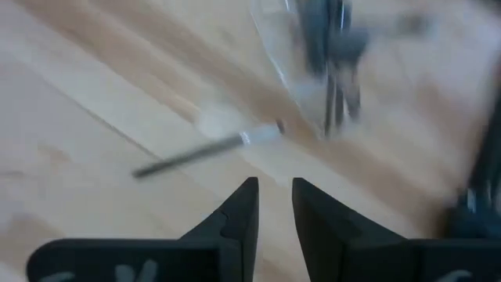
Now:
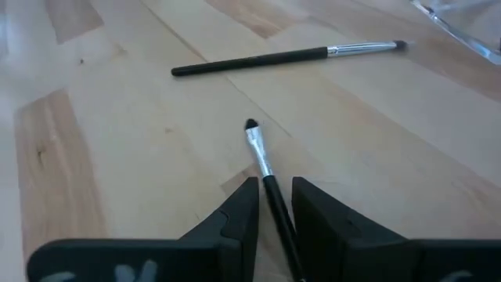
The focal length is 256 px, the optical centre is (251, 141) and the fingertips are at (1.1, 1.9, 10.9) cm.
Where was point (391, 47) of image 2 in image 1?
[277, 130]
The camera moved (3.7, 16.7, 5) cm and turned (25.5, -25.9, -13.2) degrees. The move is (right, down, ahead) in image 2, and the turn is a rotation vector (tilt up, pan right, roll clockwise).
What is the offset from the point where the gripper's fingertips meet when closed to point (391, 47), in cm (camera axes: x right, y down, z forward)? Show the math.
Same point in image 1: (277, 130)
Lens distortion: small
With the camera's turn undone = (277, 130) rotated by (-25.5, 25.9, 13.2) degrees = (407, 285)
Disparity in y = 285 - 47 = 238 px
Pixels from centre = 285 - 141 = 144 px
Depth = (focal length * move down - pixels from centre * move ahead) / disparity = (256 * 16.7 - 144 * 5) / 238 = (4275.2 - 720) / 238 = 3555.2 / 238 = 14.9 cm
Right of the camera = (x - centre x) * depth / focal length = (391 - 251) * 14.9 / 256 = 8.1 cm
Down from the camera = (y - centre y) * depth / focal length = (47 - 141) * 14.9 / 256 = -5.5 cm
Offset = (right, down, depth) - fingertips = (8.1, -5.5, 14.9) - (1.1, 1.9, 10.9) = (7.0, -7.4, 4.0) cm
Is that point where the fingertips would close? no
